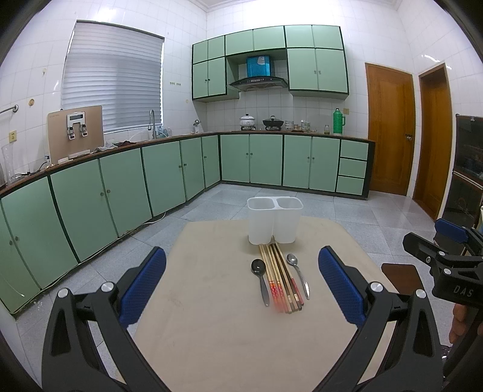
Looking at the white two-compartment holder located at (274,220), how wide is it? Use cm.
14.2 cm
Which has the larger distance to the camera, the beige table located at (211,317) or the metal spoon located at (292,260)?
the metal spoon
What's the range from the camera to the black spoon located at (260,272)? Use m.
0.413 m
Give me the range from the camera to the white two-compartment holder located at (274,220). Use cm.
49.4 cm
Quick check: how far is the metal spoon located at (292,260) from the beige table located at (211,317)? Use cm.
24.8 cm
